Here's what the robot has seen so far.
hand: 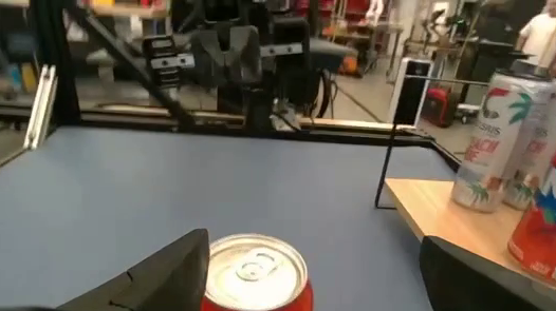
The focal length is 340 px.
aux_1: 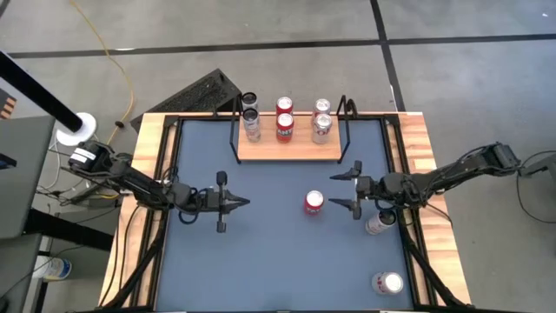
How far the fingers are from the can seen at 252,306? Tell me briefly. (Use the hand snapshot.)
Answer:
The gap from the gripper tips to the can seen at 252,306 is around 5.5 cm.
